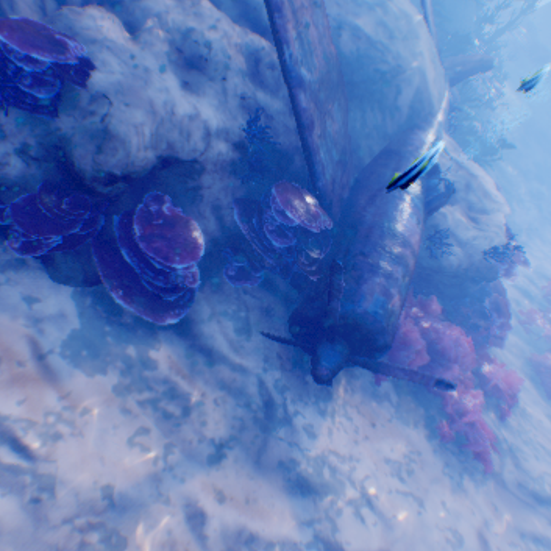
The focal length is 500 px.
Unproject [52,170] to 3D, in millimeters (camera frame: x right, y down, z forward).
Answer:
(-2487, -1189, 5699)

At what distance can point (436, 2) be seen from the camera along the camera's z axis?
50.7 ft

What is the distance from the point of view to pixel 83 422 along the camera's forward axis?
5.34m

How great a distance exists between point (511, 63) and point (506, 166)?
7.68m

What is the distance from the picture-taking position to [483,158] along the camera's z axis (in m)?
17.4

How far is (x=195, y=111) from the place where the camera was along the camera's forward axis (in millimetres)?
6474

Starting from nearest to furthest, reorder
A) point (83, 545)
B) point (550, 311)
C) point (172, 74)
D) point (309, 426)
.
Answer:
point (83, 545)
point (172, 74)
point (309, 426)
point (550, 311)

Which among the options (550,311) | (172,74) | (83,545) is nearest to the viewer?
(83,545)

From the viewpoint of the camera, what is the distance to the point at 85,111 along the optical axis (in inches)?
218

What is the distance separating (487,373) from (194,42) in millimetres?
8481

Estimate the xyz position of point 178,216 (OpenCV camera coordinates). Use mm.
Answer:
(-1151, -732, 6079)

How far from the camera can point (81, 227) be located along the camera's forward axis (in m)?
5.88

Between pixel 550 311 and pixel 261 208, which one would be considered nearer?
pixel 261 208

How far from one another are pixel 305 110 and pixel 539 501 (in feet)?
26.6

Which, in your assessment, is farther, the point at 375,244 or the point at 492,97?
the point at 492,97

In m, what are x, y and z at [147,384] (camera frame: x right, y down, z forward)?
(-1.46, 1.25, 5.94)

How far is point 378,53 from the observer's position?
31.4 ft

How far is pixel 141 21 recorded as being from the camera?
21.8ft

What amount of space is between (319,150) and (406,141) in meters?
3.31

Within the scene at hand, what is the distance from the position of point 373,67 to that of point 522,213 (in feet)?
37.7

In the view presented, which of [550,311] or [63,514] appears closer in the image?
[63,514]

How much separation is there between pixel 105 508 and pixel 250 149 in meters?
4.73

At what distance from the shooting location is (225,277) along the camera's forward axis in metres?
7.23
